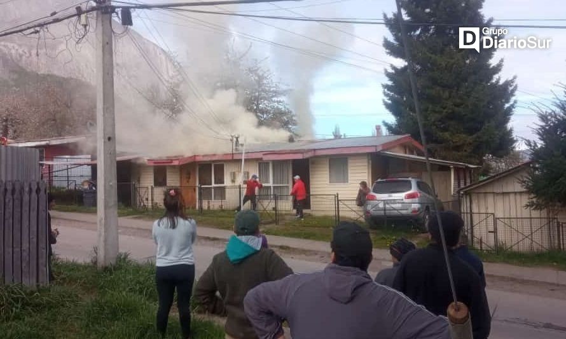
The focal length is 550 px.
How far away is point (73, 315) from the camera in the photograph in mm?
6539

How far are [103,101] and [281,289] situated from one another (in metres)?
7.43

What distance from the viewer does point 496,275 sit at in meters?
10.9

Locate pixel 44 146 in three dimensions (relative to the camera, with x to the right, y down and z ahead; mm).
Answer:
(-11149, -1069, 25688)

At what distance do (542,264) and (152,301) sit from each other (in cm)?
864

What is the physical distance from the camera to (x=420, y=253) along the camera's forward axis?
337cm

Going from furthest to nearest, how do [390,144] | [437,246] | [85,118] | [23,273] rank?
[85,118]
[390,144]
[23,273]
[437,246]

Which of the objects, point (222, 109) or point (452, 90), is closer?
point (452, 90)

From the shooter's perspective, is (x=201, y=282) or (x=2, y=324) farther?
(x=2, y=324)

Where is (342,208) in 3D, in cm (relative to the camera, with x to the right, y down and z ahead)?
(211, 137, 1948)

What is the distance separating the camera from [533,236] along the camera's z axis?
1304 centimetres

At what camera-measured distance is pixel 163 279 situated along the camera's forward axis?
526cm

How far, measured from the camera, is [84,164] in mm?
23172

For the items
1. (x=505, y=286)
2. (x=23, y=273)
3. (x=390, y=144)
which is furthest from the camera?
(x=390, y=144)

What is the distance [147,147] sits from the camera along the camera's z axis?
2645 cm

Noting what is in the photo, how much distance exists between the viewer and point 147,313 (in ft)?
20.4

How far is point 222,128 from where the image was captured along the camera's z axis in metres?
33.7

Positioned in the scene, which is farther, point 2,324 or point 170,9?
point 170,9

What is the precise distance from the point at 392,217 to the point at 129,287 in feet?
31.3

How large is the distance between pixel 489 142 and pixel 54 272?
853 inches

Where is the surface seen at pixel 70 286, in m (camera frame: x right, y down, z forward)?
(-2.98, 1.64, 7.73)

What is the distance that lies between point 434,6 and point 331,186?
1186 centimetres

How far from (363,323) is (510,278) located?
9.64 m
